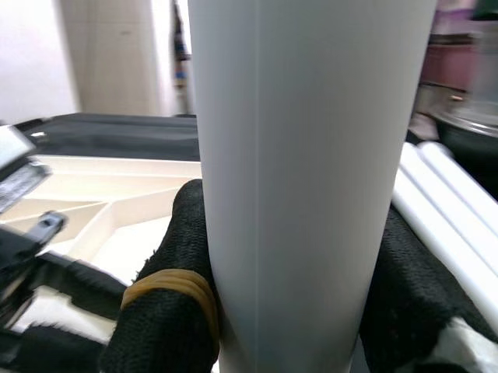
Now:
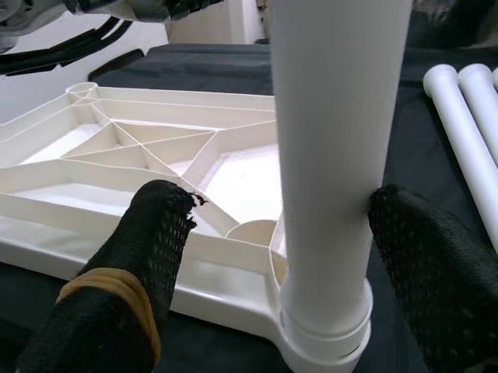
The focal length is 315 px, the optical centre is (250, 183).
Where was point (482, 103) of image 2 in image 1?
[425, 177]
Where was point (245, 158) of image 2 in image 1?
hidden
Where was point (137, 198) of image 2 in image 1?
on the gripper
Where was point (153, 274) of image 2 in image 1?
on the gripper
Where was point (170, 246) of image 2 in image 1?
on the gripper
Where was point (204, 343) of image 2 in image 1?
out of view
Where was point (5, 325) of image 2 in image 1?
out of view
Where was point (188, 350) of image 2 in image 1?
out of view
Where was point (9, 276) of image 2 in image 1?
out of view
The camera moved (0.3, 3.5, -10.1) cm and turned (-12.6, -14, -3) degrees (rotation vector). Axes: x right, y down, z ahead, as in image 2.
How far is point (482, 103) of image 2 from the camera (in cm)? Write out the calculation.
In image 1: (425, 177)
Lens distortion: small
With the camera's turn undone = (425, 177) rotated by (12.6, 14, 3) degrees = (554, 111)
Disparity in x = 554 - 482 = 72 px
Pixels from centre = 554 - 250 = 304 px
Depth = (focal length * move right - pixels from centre * move ahead) / disparity = (315 * 0.3 - 304 * (-10.1)) / 72 = (94.5 - (-3070.4)) / 72 = 3164.9 / 72 = 44.0 cm
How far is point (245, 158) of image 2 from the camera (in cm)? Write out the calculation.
In image 1: hidden, so can't triangulate
Depth ~ 39.8 cm
